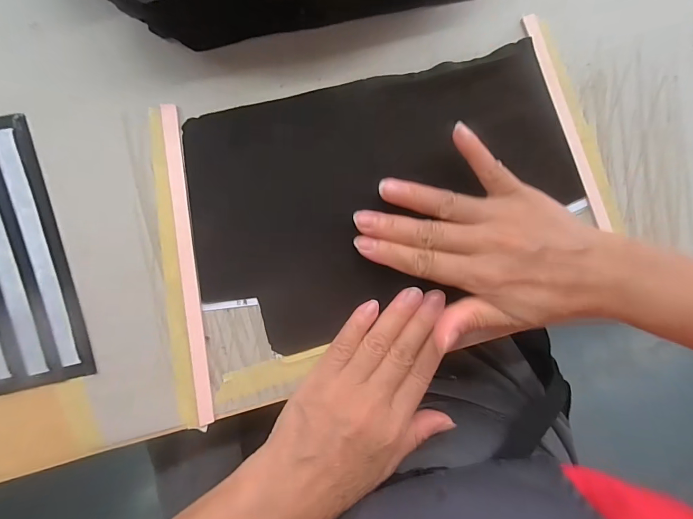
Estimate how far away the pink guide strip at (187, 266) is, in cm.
26.0
